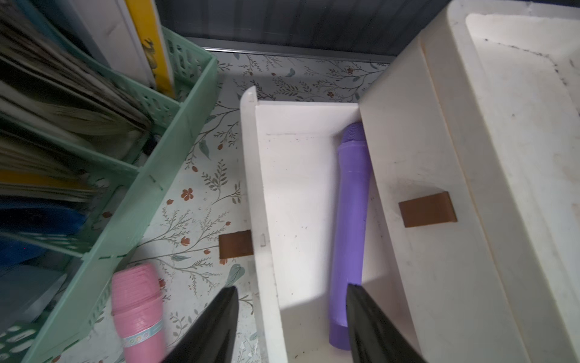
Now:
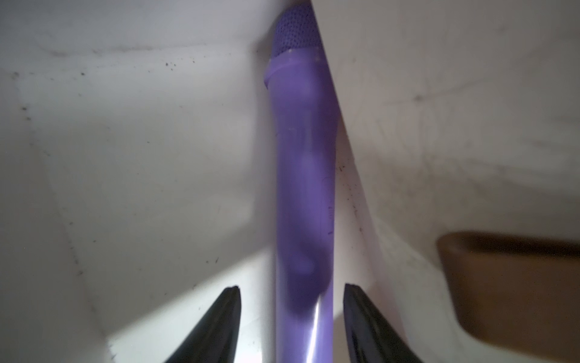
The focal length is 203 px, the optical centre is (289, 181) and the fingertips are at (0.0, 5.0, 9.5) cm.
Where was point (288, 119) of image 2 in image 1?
[348, 168]
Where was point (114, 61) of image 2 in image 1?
[281, 138]
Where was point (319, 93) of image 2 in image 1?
[363, 159]
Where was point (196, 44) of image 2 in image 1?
[311, 134]
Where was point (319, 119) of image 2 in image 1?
[361, 170]
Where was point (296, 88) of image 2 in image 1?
[353, 156]
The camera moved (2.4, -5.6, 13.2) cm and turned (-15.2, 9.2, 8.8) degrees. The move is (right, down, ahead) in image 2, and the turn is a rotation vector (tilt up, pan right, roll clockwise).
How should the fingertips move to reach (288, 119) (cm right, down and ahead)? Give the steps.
In image 1: (348, 168)
Lens distortion: small
With the camera's turn undone = (348, 168) rotated by (15.2, -9.2, -8.8) degrees = (309, 106)
Shift in x = 309 - 288 = 21 px
Pixels from centre = 309 - 289 = 20 px
Depth = (focal length * move right - pixels from centre * move ahead) / shift = (203 * 2.4 - 20 * 13.2) / 21 = (487.2 - 264) / 21 = 223.2 / 21 = 10.6 cm
Right of the camera ~ -0.1 cm
Down from the camera ~ -3.0 cm
From the fingertips = (right, down, depth) - fingertips = (-0.1, -3.0, 10.6) - (0.0, 5.0, 9.5) = (-0.1, -8.0, 1.1) cm
Would closing now pinch that exact spot? no
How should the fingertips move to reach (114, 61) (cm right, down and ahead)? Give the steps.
In image 1: (281, 138)
Lens distortion: small
With the camera's turn undone = (281, 138) rotated by (15.2, -9.2, -8.8) degrees = (233, 80)
Shift in x = 233 - 114 = 119 px
Pixels from centre = 233 - 289 = -56 px
Depth = (focal length * move right - pixels from centre * move ahead) / shift = (203 * 2.4 - (-56) * 13.2) / 119 = (487.2 - (-739.2)) / 119 = 1226.4 / 119 = 10.3 cm
Right of the camera ~ -8.9 cm
Down from the camera ~ -5.7 cm
From the fingertips = (right, down, depth) - fingertips = (-8.9, -5.7, 10.3) - (0.0, 5.0, 9.5) = (-8.9, -10.7, 0.8) cm
Would closing now pinch that exact spot? no
